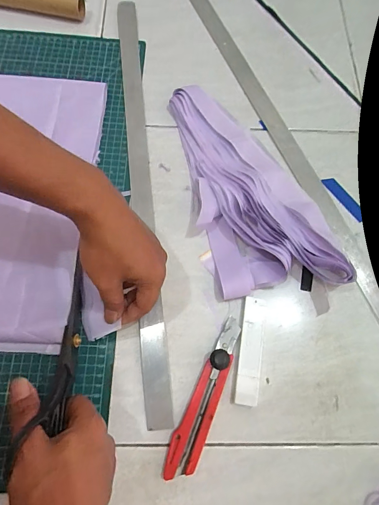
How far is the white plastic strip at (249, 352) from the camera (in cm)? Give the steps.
Edges: (255, 298), (245, 405)
Physical size across the line of sight ≈ 12.2 cm
Apparent size = √((255 − 245)² + (405 − 298)²) = 107 px
Focal length ≈ 330 px
Distance from the camera = focal length × physical size ÷ apparent size = 330 × 12.2 ÷ 107 = 37.6 cm
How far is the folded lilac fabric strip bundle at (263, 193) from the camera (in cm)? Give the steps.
Edges: (174, 91), (284, 281)
Physical size across the line of sight ≈ 28.5 cm
Apparent size = √((284 − 174)² + (281 − 91)²) = 220 px
Distance from the camera = focal length × physical size ÷ apparent size = 330 × 28.5 ÷ 220 = 42.8 cm
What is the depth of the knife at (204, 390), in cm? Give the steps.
Edges: (230, 316), (175, 476)
Physical size across the line of sight ≈ 18.2 cm
Apparent size = √((230 − 175)² + (476 − 316)²) = 169 px
Distance from the camera = focal length × physical size ÷ apparent size = 330 × 18.2 ÷ 169 = 35.5 cm
